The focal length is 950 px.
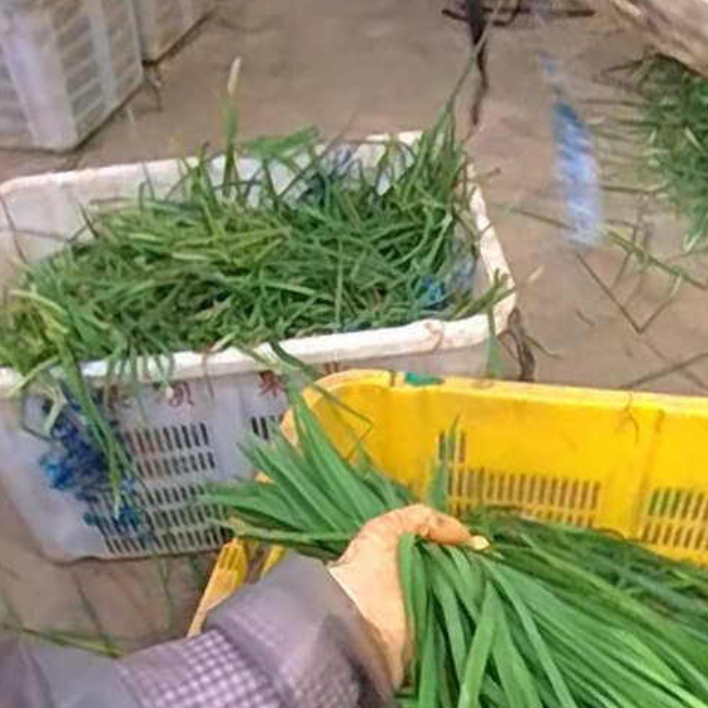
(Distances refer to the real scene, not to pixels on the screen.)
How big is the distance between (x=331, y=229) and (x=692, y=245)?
0.826 meters

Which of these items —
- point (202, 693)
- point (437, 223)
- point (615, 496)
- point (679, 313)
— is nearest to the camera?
point (202, 693)

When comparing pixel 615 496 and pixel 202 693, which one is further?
pixel 615 496

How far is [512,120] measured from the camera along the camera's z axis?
222.4 cm

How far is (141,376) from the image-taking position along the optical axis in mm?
1022

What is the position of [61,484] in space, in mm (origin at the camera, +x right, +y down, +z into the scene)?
(-359, 163, 1146)

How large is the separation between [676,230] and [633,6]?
600 millimetres

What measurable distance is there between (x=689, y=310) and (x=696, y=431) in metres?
0.784

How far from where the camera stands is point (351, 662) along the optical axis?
1.496 feet

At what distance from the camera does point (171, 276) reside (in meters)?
1.147

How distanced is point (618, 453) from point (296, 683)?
620 millimetres

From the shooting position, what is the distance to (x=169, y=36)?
257.3 centimetres

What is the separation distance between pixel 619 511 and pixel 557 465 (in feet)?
0.306

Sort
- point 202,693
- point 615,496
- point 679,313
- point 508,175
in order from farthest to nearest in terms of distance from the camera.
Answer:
point 508,175, point 679,313, point 615,496, point 202,693

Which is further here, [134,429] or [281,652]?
[134,429]

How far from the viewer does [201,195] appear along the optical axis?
1.371m

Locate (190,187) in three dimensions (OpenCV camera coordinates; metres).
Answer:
(-0.225, -0.220, 1.361)

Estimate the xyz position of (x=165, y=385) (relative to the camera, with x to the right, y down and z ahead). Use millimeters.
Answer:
(-205, 38, 1038)

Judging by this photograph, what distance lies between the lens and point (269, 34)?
271.3cm

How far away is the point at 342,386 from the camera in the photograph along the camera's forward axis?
985 millimetres

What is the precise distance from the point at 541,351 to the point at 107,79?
50.01 inches

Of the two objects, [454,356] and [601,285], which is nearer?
[454,356]

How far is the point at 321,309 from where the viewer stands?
1.189m
